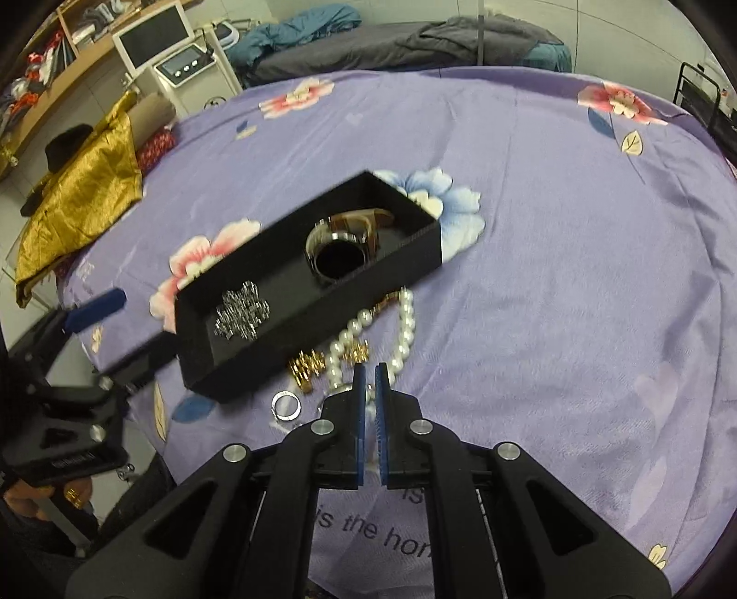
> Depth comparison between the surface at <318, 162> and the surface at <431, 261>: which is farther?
surface at <318, 162>
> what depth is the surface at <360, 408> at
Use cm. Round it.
9
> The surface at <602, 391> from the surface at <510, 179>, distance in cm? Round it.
20
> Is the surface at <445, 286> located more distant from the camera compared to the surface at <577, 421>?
yes
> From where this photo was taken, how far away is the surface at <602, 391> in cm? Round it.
12
